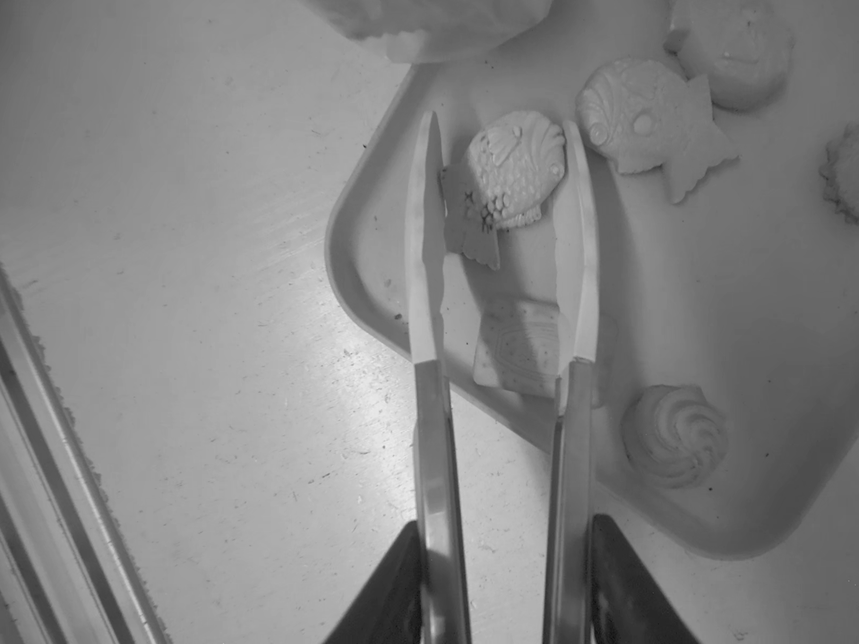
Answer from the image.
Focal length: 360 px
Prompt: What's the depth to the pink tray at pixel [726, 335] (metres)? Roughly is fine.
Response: Roughly 0.15 m from the viewpoint.

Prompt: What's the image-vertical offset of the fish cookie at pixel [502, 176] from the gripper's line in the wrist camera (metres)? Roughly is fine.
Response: That's 0.08 m up, gripper frame.

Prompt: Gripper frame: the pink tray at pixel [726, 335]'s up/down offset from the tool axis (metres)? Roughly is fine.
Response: Target offset 0.02 m up.

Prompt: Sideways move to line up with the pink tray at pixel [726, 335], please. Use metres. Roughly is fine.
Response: 0.10 m to the right, more or less.

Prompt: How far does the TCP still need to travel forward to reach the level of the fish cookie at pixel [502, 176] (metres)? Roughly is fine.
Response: It's 0.09 m.

